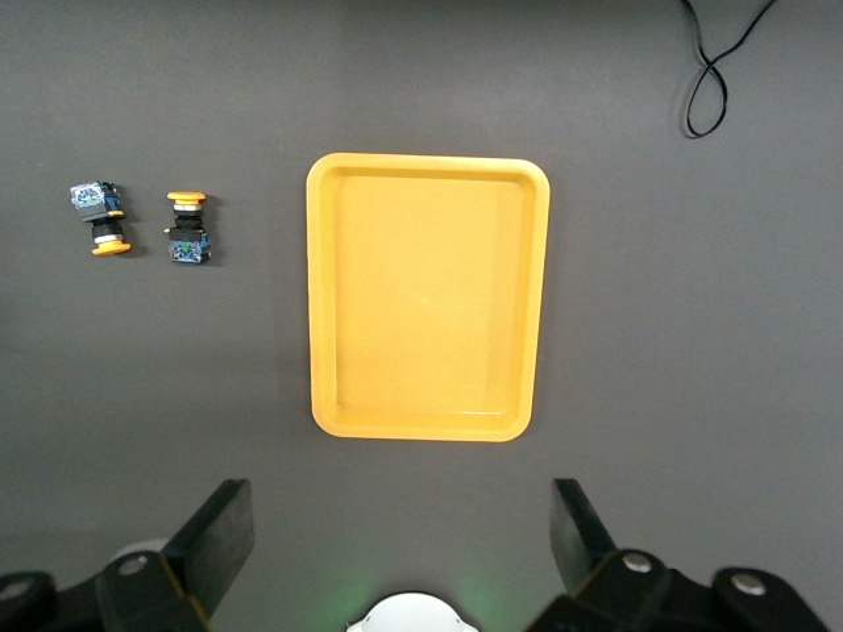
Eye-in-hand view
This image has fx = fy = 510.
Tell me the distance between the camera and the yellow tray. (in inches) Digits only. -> 23.3
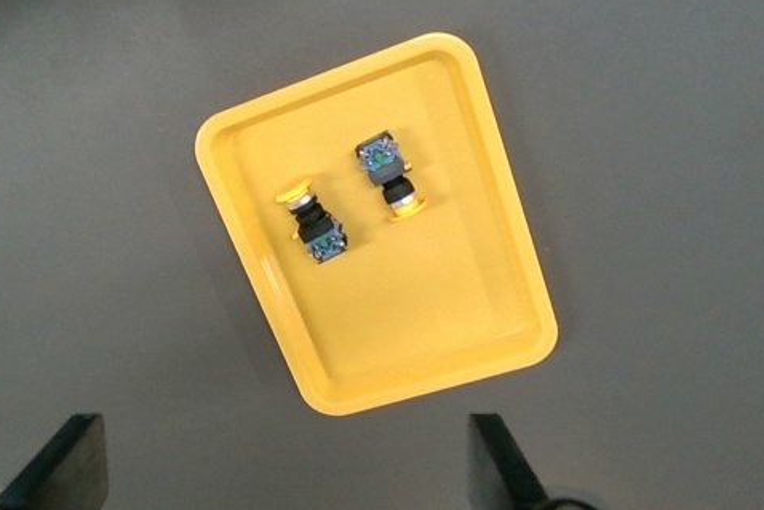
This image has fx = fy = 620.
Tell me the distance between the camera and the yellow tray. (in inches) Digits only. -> 24.5
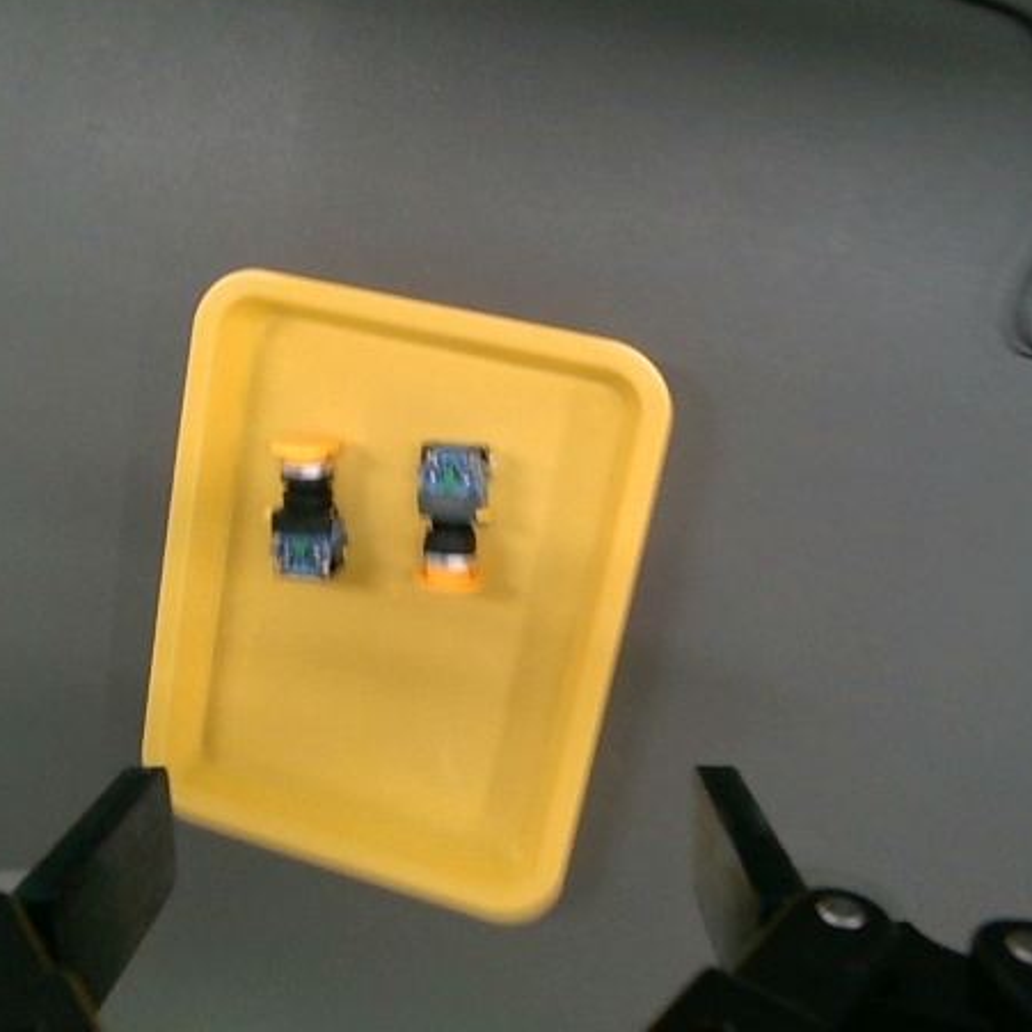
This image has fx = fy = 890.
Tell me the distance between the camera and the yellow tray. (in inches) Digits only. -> 21.0
